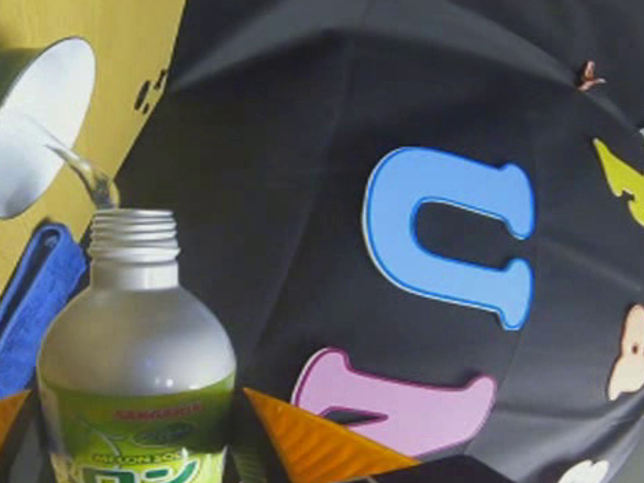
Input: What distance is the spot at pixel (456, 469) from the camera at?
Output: 9.2 centimeters
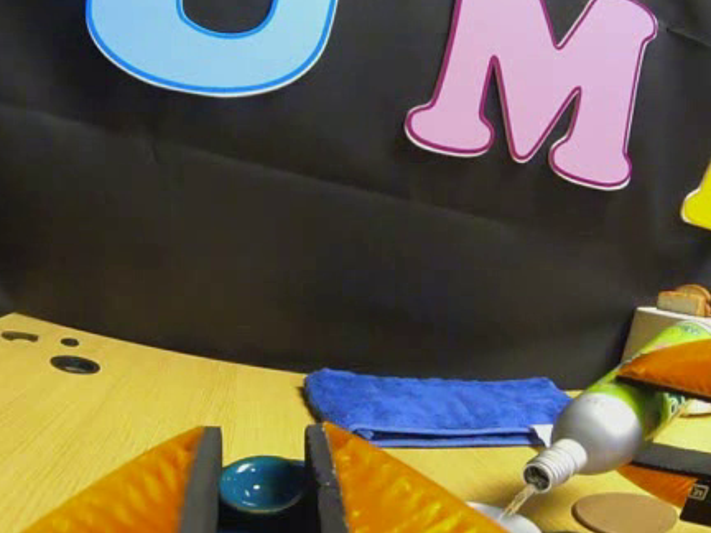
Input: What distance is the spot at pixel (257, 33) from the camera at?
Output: 50.7 centimeters
